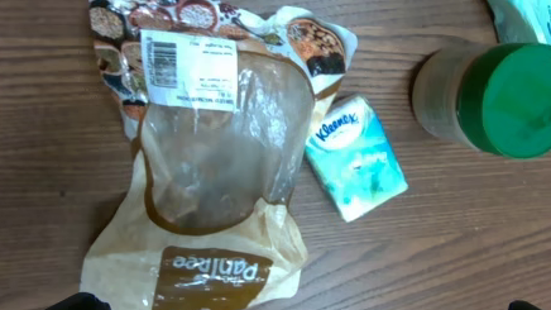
Prompt: If the green-lidded jar were pushed to the right in the image, would it end up nearer the photo's centre?
Response: no

Prompt: Which vertical edge of the picture, left or right, is furthest from the green-lidded jar?
Response: left

